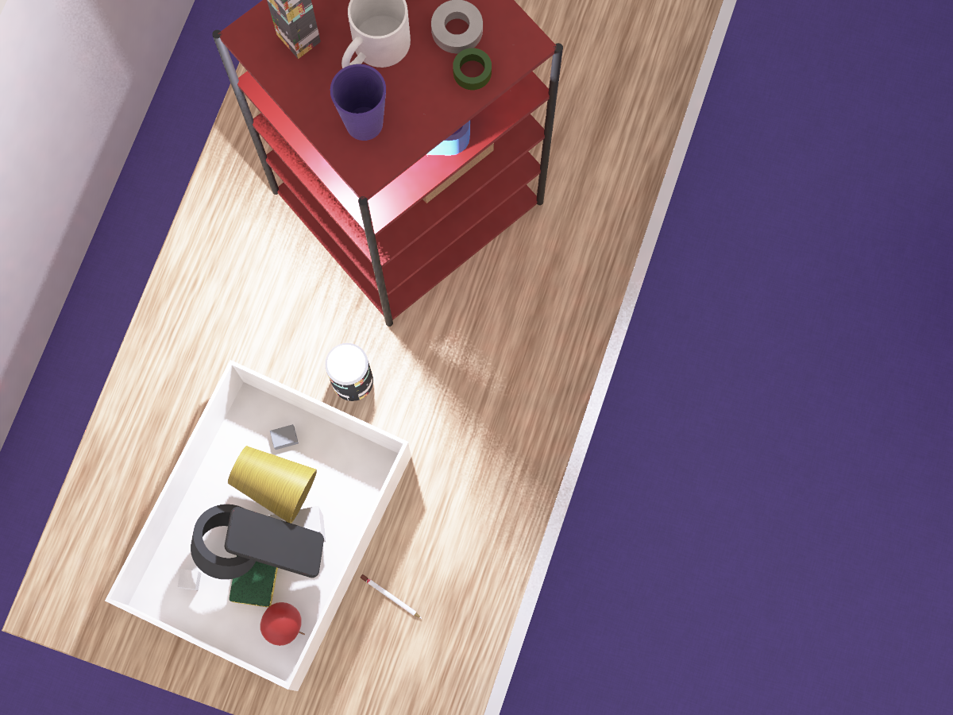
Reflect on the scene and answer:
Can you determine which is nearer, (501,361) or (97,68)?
(501,361)

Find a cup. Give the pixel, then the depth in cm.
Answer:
(272, 481), 217.5 cm

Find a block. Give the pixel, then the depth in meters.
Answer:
[283, 437], 2.308 meters

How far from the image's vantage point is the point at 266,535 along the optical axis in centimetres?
216.4

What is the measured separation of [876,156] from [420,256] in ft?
4.25

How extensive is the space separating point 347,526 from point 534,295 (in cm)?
47.8

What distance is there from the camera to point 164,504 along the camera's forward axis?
2.22 meters

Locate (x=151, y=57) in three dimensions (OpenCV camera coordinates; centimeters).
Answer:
(-67.6, -62.3, 305.6)

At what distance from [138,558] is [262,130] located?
66.4cm

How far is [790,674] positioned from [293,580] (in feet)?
3.59

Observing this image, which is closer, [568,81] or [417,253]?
[417,253]

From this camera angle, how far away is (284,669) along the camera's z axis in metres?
2.24

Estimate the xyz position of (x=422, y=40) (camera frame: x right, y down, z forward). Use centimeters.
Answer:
(-6.8, -40.4, 187.8)

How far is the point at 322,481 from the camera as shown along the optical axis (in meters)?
2.31

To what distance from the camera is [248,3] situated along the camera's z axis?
319.5 centimetres

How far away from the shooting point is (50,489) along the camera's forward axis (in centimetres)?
293.6

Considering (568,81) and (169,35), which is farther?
(169,35)

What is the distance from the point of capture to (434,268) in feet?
7.84

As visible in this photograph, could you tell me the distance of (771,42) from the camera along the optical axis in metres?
3.17
